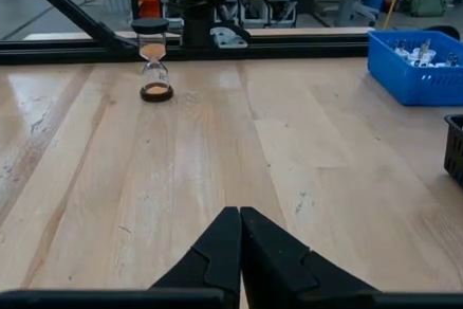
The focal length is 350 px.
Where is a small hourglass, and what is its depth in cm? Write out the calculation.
Position in the image: (150, 28)
Endpoints: (149, 19), (155, 101)
Size in the image = √((155 − 149)² + (101 − 19)²) = 82 px
Actual size ≈ 10.3 cm
Distance = focal length × actual size / size in the image = 350 × 10.3 / 82 = 44.0 cm
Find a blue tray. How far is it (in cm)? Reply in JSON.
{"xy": [422, 86], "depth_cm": 43.0}
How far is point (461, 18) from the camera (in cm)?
365.9
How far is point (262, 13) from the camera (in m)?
2.187
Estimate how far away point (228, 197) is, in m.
0.312
